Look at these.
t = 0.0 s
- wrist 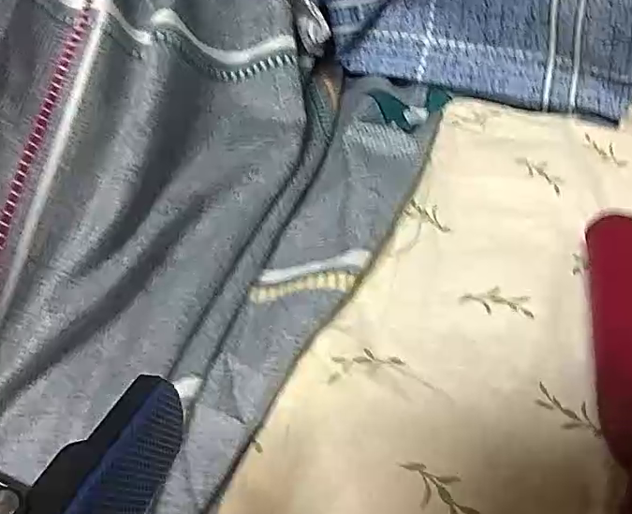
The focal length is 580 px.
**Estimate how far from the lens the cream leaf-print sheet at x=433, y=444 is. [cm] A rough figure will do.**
15 centimeters

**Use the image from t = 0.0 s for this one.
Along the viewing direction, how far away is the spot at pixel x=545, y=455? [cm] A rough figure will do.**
14 centimeters

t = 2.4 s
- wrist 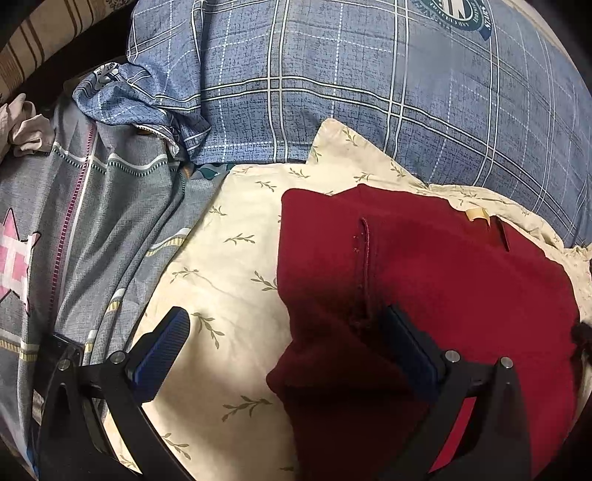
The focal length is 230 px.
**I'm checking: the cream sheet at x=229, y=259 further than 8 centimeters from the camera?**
yes

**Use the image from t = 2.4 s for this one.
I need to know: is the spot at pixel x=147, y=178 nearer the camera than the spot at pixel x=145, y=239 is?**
no

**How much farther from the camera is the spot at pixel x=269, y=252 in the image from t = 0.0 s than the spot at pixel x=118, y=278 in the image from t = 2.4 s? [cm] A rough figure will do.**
7 centimeters

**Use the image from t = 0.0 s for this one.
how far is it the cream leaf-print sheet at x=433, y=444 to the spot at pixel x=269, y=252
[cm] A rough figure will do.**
10 centimeters

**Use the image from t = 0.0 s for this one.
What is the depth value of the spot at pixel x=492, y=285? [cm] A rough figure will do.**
19 centimeters

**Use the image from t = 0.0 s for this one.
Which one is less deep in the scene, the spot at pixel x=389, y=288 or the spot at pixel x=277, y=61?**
the spot at pixel x=389, y=288

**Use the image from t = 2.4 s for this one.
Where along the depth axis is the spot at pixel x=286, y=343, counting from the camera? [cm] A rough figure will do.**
11 centimeters

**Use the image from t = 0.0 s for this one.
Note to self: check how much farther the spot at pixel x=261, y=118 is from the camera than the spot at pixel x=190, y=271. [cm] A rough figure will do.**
5 centimeters

